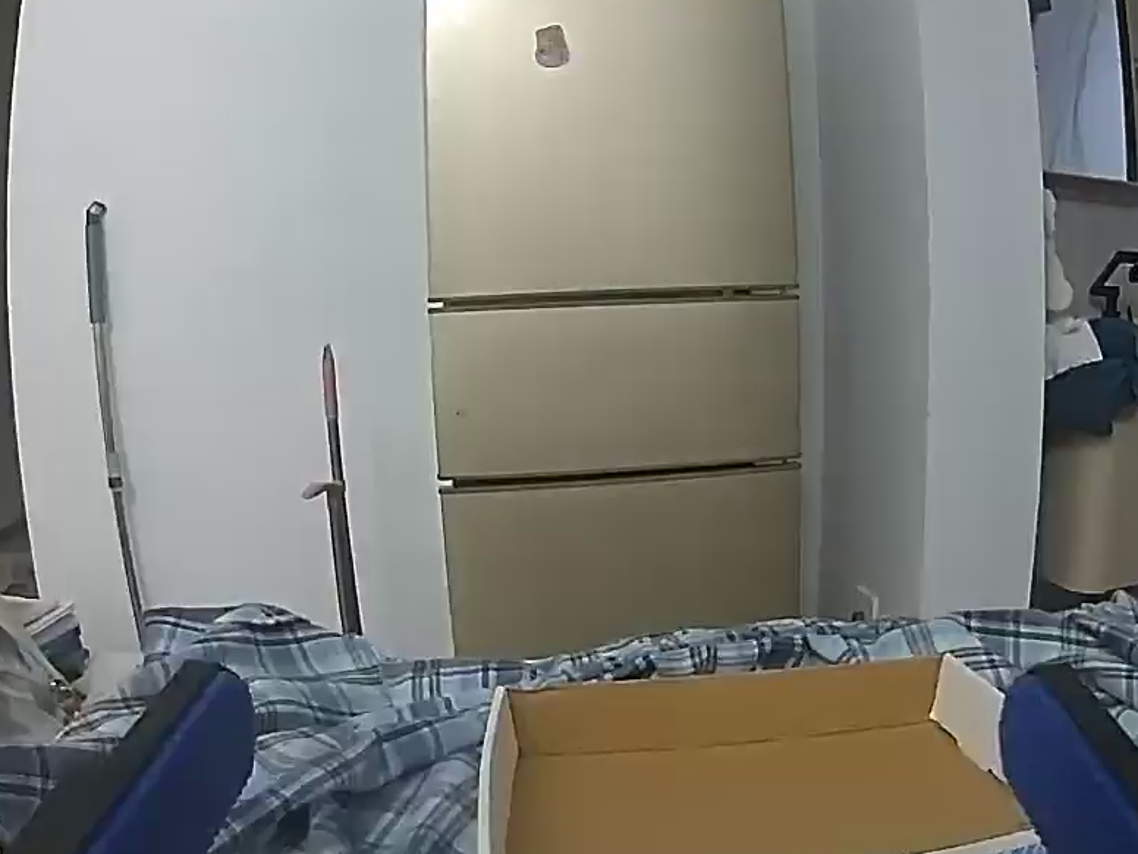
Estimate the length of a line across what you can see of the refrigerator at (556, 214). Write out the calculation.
Real size ≈ 51.1 cm
Endpoints: (429, 218), (792, 209)
Size in the image = √((792 − 429)² + (218 − 209)²) = 363 px
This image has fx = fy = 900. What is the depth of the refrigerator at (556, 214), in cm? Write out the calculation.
Depth = focal length × real size / size in the image = 900 × 51.1 / 363 = 126.7 cm
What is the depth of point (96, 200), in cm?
154.2
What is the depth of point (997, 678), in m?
0.471
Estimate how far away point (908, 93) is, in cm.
141.3
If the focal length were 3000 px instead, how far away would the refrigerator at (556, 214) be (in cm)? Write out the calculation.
Depth = focal length × real size / size in the image = 3000 × 51.1 / 363 = 422.3 cm
